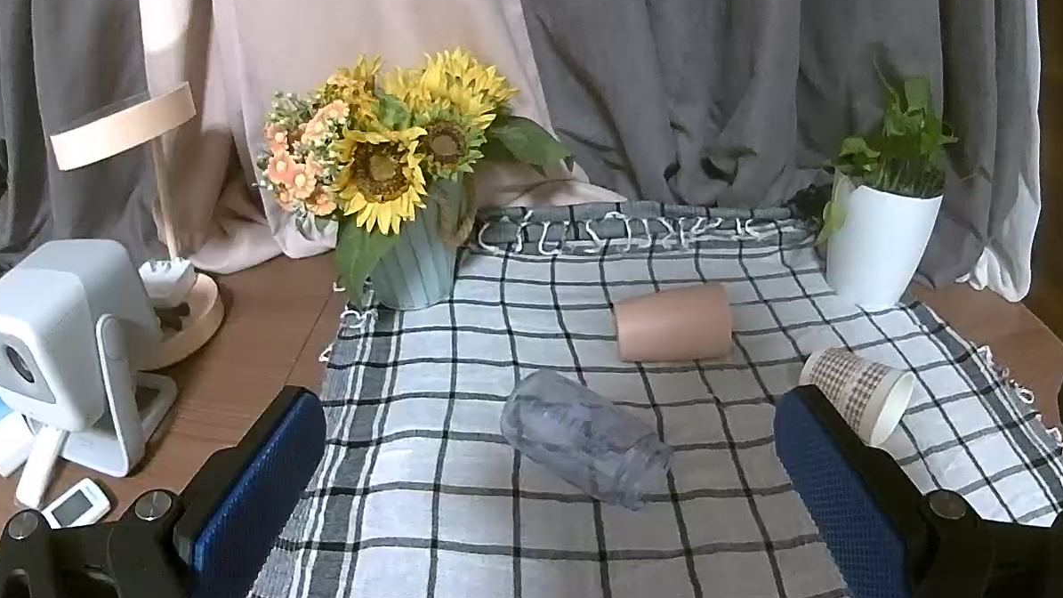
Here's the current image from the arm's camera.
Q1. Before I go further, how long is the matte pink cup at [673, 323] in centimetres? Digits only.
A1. 11.2

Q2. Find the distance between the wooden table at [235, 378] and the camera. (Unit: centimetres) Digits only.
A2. 49.9

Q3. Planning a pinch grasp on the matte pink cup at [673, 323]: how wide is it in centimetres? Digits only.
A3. 7.1

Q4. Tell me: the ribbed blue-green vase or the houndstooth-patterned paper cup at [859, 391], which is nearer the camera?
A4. houndstooth-patterned paper cup

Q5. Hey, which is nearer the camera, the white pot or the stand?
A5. stand

